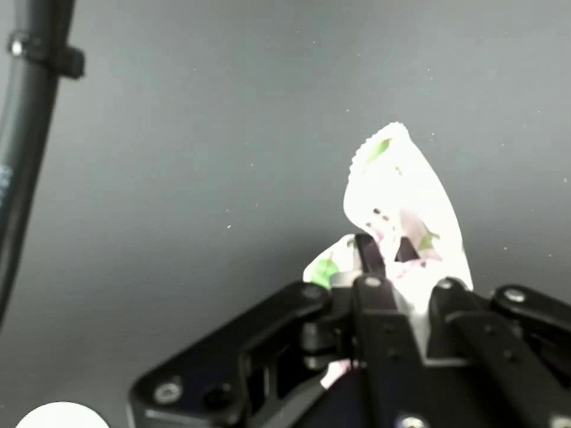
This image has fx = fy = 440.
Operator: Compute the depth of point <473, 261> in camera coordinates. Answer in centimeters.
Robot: Approximately 33.8 centimeters.
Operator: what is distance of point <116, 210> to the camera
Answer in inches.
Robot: Estimated at 14.0 inches.
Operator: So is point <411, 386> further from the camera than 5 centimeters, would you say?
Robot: Yes
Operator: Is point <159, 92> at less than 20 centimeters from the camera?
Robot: No
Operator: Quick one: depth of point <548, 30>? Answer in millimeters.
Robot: 323 millimeters, roughly.
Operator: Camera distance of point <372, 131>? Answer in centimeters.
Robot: I'd say 33.8 centimeters.
